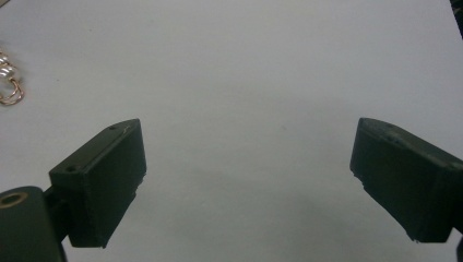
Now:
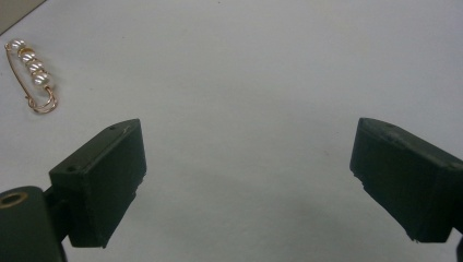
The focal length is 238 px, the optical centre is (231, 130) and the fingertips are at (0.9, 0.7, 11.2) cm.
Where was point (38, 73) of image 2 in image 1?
[3, 66]
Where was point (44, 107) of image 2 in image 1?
[9, 98]
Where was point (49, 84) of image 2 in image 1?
[15, 76]
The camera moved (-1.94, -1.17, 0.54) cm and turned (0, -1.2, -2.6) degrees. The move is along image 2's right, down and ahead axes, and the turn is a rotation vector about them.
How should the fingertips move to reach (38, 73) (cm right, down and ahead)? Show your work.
Match in image 1: (3, 66)
Lens distortion: small
Without the rotation = (3, 66) rotated by (0, 1.2, 2.6) degrees = (15, 57)
Disparity in x = 15 − 38 = -23 px
Pixels from centre = 15 − 231 = -216 px
Depth = (focal length × move right − pixels from centre × move ahead) ÷ disparity = (238 × (-1.94) − (-216) × 0.54) ÷ (-23) = (-461.72 − (-116.64)) ÷ (-23) = -345.08 ÷ (-23) = 15.0 cm
Right of the camera = (x − centre x) × depth ÷ focal length = (38 − 231) × 15.0 ÷ 238 = -12.2 cm
Down from the camera = (y − centre y) × depth ÷ focal length = (73 − 130) × 15.0 ÷ 238 = -3.6 cm
Offset = (right, down, depth) − fingertips = (-12.2, -3.6, 15.0) − (0.9, 0.7, 11.2) = (-13.1, -4.3, 3.8) cm
Is that point where the fingertips would close? no
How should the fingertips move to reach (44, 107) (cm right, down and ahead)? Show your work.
Match in image 1: (9, 98)
Lens distortion: small
Without the rotation = (9, 98) rotated by (0, 1.2, 2.6) degrees = (20, 89)
Disparity in x = 20 − 44 = -24 px
Pixels from centre = 20 − 231 = -211 px
Depth = (focal length × move right − pixels from centre × move ahead) ÷ disparity = (238 × (-1.94) − (-211) × 0.54) ÷ (-24) = (-461.72 − (-113.94)) ÷ (-24) = -347.78 ÷ (-24) = 14.5 cm
Right of the camera = (x − centre x) × depth ÷ focal length = (44 − 231) × 14.5 ÷ 238 = -11.4 cm
Down from the camera = (y − centre y) × depth ÷ focal length = (107 − 130) × 14.5 ÷ 238 = -1.4 cm
Offset = (right, down, depth) − fingertips = (-11.4, -1.4, 14.5) − (0.9, 0.7, 11.2) = (-12.3, -2.1, 3.3) cm
Is that point where the fingertips would close? no
